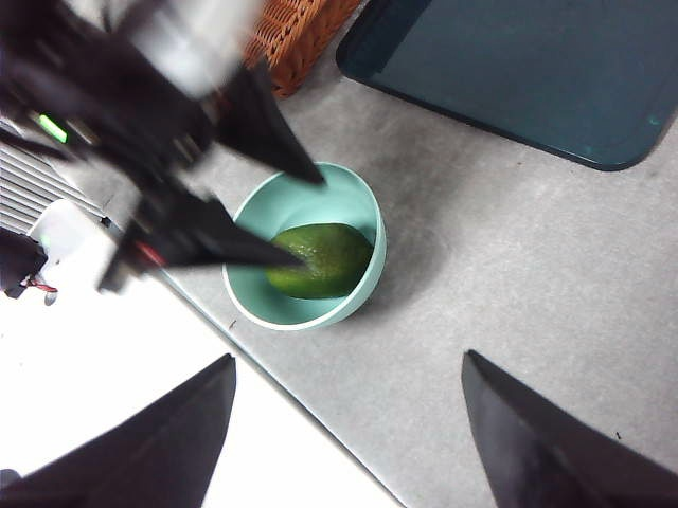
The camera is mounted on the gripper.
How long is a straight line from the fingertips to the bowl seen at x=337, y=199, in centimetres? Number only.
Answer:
24.7
